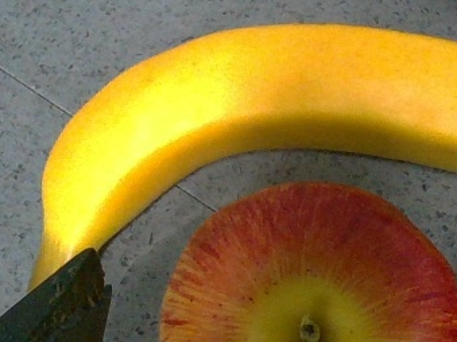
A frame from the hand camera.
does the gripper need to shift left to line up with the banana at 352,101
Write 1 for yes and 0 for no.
0
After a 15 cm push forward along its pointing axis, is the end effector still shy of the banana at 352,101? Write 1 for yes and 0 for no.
0
